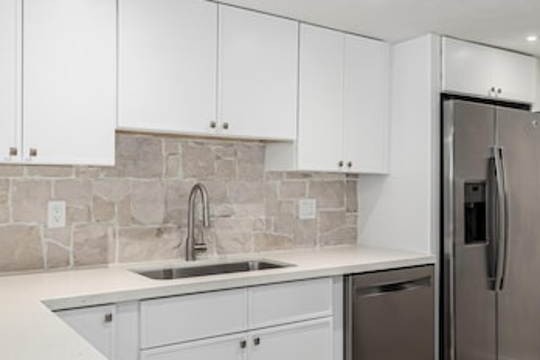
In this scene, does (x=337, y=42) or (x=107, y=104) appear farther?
(x=337, y=42)

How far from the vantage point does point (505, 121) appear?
3.39 m

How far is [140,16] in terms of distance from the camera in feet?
8.48

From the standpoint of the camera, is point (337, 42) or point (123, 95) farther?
point (337, 42)

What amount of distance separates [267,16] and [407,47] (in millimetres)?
966

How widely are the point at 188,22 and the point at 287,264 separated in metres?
1.33

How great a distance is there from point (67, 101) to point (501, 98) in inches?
104

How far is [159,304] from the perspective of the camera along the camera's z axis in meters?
2.29

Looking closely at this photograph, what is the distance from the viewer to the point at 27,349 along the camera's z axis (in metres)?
1.43

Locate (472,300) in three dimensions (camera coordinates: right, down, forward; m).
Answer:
(1.23, 0.73, 3.21)

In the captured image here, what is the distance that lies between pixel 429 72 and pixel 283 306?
5.42ft

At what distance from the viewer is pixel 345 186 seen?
3.68 metres

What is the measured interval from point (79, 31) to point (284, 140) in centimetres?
119

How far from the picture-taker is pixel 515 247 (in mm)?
3407

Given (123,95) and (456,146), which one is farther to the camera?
(456,146)

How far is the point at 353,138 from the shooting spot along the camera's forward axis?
3.30m

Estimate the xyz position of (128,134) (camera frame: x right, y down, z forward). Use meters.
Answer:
(-0.72, -0.24, 2.87)

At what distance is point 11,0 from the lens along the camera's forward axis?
2304mm

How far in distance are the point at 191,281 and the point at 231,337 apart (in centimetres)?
33

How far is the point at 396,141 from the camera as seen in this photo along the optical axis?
135 inches

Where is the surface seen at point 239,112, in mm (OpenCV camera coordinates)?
(-153, -354, 2877)
